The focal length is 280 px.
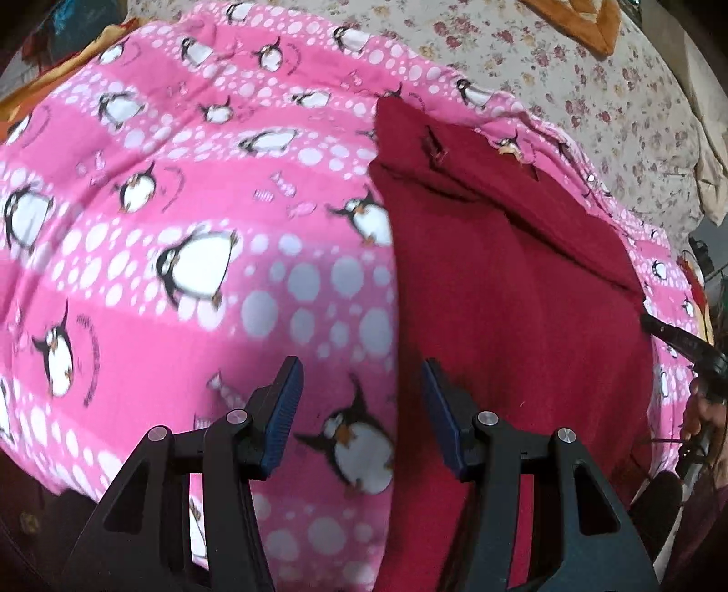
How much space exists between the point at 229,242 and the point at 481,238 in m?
0.163

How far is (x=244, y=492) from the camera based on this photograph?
51 millimetres

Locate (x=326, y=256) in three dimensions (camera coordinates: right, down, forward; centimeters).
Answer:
(-1.9, -2.4, 15.9)

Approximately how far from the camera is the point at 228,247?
0.142 m

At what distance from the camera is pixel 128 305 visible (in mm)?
116

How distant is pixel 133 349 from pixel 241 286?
70mm

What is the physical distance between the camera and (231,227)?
15.0cm

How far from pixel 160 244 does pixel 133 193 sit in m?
0.076

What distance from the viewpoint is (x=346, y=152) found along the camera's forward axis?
223mm

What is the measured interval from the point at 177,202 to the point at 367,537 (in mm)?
239

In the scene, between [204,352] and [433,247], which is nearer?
[204,352]

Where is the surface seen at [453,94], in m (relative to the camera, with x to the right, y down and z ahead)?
(0.129, -0.282, 0.298)

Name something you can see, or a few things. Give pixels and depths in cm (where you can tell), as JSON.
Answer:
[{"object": "dark red garment", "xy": [509, 283], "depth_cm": 15.7}, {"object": "orange cushion", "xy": [577, 22]}, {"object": "pink penguin blanket", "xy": [182, 227], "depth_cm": 14.8}]

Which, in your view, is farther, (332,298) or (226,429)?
(332,298)

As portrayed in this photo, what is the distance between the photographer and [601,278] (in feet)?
0.723

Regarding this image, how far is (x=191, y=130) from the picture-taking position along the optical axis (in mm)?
211

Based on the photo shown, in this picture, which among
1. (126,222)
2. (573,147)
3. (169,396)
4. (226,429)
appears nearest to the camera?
(226,429)

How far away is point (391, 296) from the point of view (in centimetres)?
15.6
